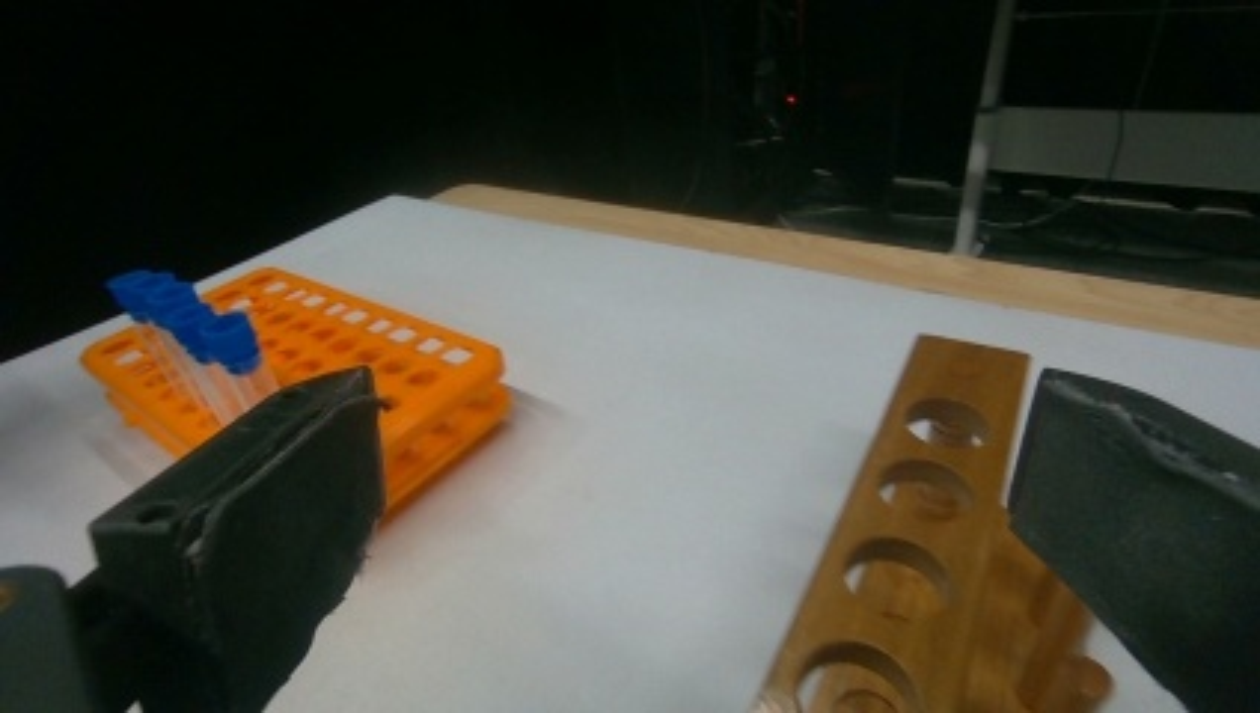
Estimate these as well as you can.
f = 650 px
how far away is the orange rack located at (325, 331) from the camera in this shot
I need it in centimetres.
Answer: The camera is 36.1 centimetres from the orange rack located at (325, 331).
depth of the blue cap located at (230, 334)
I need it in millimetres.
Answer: About 222 millimetres.
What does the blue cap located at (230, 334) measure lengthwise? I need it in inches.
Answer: About 0.9 inches.
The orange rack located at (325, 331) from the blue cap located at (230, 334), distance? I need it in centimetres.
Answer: Looks like 14.3 centimetres.
